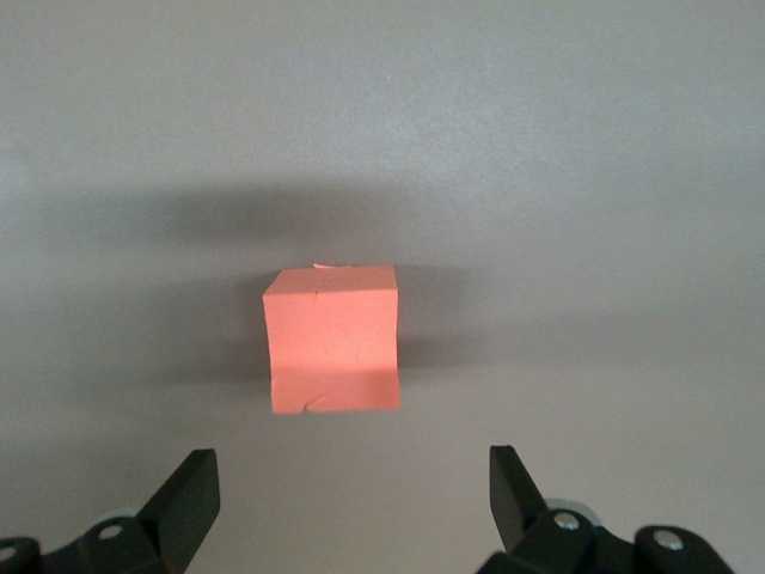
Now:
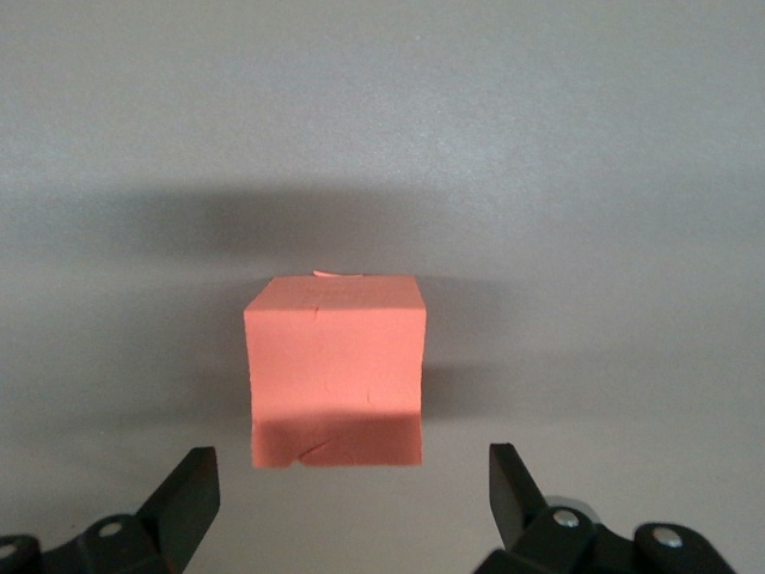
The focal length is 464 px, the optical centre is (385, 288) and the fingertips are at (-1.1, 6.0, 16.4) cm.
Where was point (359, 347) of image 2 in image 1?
[349, 320]
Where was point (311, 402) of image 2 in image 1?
[315, 362]
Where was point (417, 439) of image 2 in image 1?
[395, 389]
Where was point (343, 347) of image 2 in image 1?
[337, 321]
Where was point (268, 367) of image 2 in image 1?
[282, 337]
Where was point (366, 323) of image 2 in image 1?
[354, 302]
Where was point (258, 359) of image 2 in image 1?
[274, 331]
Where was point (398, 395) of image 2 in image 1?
[380, 355]
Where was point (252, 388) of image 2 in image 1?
[271, 352]
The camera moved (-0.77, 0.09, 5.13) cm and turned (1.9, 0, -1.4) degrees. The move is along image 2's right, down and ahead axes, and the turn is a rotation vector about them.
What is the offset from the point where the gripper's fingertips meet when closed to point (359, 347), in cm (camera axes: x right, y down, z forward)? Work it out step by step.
Same point in image 1: (349, 320)
Lens distortion: small
Without the rotation = (349, 320) rotated by (-1.9, 0, 1.4) degrees = (348, 335)
Disparity in y = 335 - 347 = -12 px
Pixels from centre = 335 - 288 = 47 px
Depth = (focal length · move down - pixels from centre · move ahead) / disparity = (464 · 0.09 - 47 · 5.13) / (-12) = (41.76 - 241.11) / (-12) = -199.35 / (-12) = 16.6 cm
Right of the camera = (x - centre x) · depth / focal length = (359 - 385) · 16.6 / 464 = -0.9 cm
Down from the camera = (y - centre y) · depth / focal length = (347 - 288) · 16.6 / 464 = 2.1 cm
From the fingertips = (right, down, depth) - fingertips = (-0.9, 2.1, 16.6) - (-1.1, 6.0, 16.4) = (0.2, -3.9, 0.2) cm
Between the fingers? no
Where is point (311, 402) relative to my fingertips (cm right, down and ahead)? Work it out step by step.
Same point in image 1: (315, 362)
Lens distortion: small
Without the rotation = (315, 362) rotated by (-1.9, 0, 1.4) degrees = (313, 376)
Disparity in y = 376 - 402 = -26 px
Pixels from centre = 376 - 288 = 88 px
Depth = (focal length · move down - pixels from centre · move ahead) / disparity = (464 · 0.09 - 88 · 5.13) / (-26) = (41.76 - 451.44) / (-26) = -409.68 / (-26) = 15.8 cm
Right of the camera = (x - centre x) · depth / focal length = (311 - 385) · 15.8 / 464 = -2.5 cm
Down from the camera = (y - centre y) · depth / focal length = (402 - 288) · 15.8 / 464 = 3.9 cm
From the fingertips = (right, down, depth) - fingertips = (-2.5, 3.9, 15.8) - (-1.1, 6.0, 16.4) = (-1.4, -2.1, -0.6) cm
Between the fingers? no
